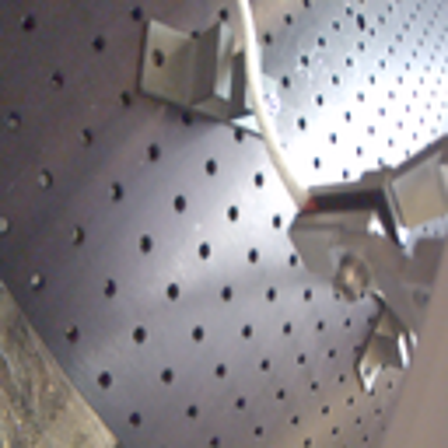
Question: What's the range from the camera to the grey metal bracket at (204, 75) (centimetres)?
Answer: It's roughly 17.8 cm from the lens.

